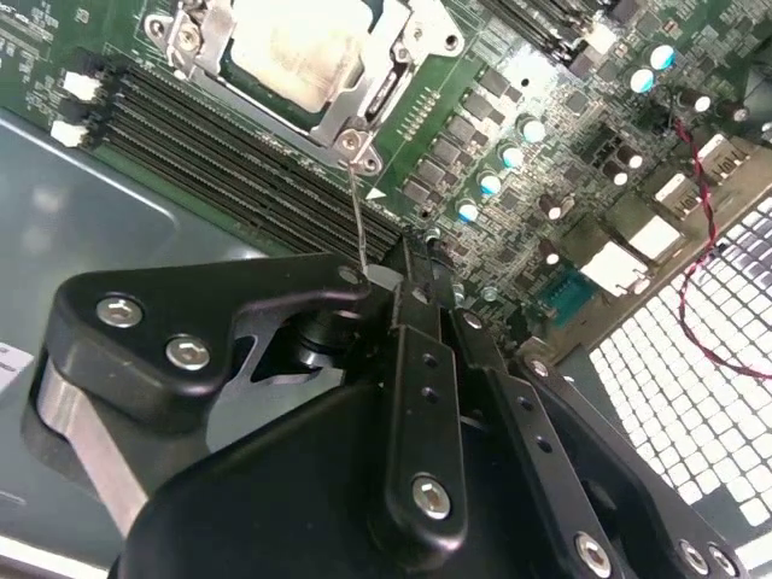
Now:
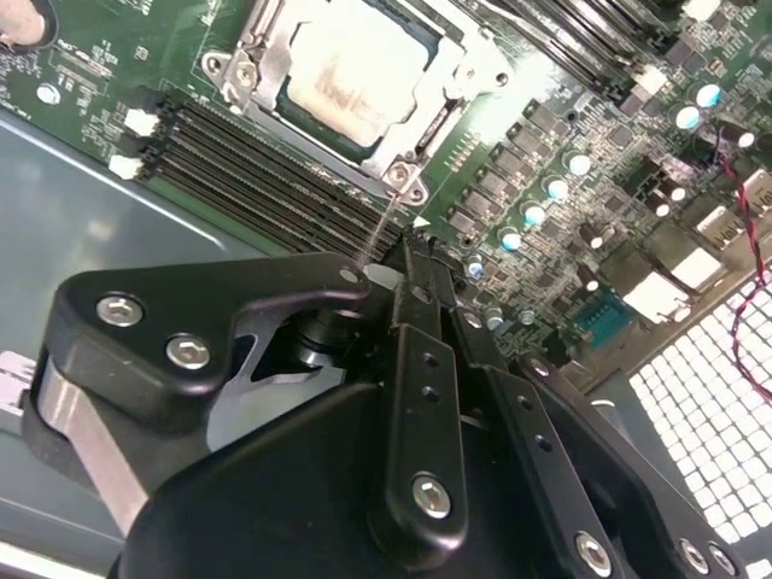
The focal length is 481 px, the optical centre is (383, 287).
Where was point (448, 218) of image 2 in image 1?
[402, 189]
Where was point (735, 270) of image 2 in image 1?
[693, 239]
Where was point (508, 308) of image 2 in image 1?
[470, 284]
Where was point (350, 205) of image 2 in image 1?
[303, 176]
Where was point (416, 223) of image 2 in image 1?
[371, 195]
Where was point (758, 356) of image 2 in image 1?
[711, 323]
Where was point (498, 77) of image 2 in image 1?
[448, 40]
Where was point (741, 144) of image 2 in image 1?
[698, 108]
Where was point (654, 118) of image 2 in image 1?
[610, 83]
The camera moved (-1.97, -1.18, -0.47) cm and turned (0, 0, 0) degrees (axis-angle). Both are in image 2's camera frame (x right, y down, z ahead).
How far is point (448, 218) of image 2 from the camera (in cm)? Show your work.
Match in image 1: (402, 189)
Lens distortion: small
With the camera's turn undone = (402, 189) rotated by (0, 0, 0) degrees = (402, 189)
Disparity in x = 402 − 448 = -46 px
Pixels from centre = 402 − 383 = 19 px
Depth = (focal length × move right − pixels from centre × move ahead) / disparity = (481 × (-1.97) − 19 × (-0.47)) / (-46) = (-947.57 − (-8.93)) / (-46) = -938.64 / (-46) = 20.4 cm
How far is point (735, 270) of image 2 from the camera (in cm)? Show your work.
Match in image 1: (693, 239)
Lens distortion: small
With the camera's turn undone = (693, 239) rotated by (0, 0, 0) degrees = (693, 239)
Disparity in x = 693 − 735 = -42 px
Pixels from centre = 693 − 383 = 310 px
Depth = (focal length × move right − pixels from centre × move ahead) / disparity = (481 × (-1.97) − 310 × (-0.47)) / (-42) = (-947.57 − (-145.7)) / (-42) = -801.87 / (-42) = 19.1 cm
